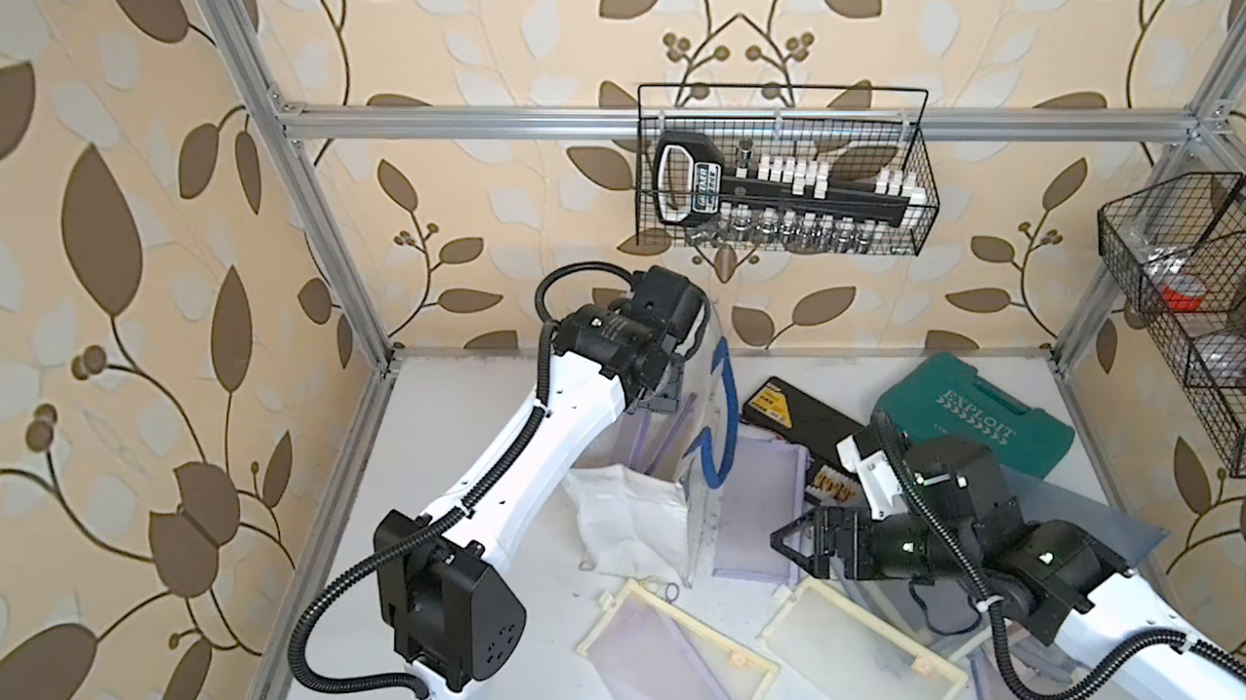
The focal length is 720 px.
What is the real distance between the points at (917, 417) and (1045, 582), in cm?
59.8
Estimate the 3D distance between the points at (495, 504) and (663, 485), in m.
0.295
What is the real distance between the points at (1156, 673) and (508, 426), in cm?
47.7
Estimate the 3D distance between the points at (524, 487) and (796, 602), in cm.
52.4
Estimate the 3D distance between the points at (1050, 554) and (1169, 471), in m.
0.651
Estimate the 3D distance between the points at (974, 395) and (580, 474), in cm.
65.8
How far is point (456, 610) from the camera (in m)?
0.492
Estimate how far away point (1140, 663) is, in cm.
47.0
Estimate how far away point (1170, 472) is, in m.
1.022
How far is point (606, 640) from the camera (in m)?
0.900
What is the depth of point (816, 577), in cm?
65.3
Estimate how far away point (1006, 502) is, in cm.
57.1
